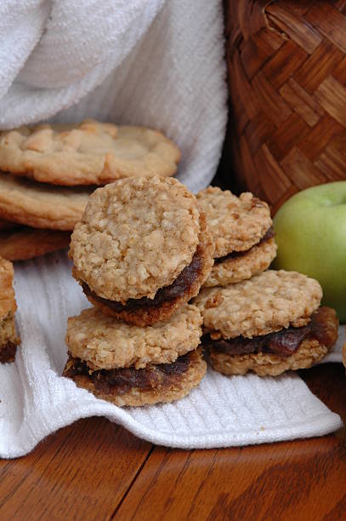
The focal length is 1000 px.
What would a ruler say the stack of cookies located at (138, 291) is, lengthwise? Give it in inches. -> About 4 inches, I think.
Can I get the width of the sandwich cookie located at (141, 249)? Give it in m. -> It's about 0.06 metres across.
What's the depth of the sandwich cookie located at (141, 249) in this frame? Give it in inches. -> The depth is 17 inches.
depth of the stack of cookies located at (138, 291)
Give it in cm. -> Roughly 42 centimetres.
